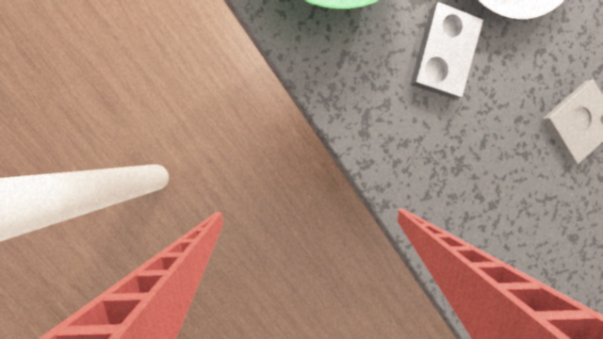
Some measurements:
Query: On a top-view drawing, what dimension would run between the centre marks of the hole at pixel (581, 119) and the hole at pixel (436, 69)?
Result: around 9 in
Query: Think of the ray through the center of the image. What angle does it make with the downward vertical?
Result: around 9 deg
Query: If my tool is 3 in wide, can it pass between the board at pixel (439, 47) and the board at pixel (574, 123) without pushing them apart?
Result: yes
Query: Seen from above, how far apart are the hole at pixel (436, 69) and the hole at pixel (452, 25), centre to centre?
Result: around 2 in
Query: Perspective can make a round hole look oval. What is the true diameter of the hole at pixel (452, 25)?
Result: around 1 in
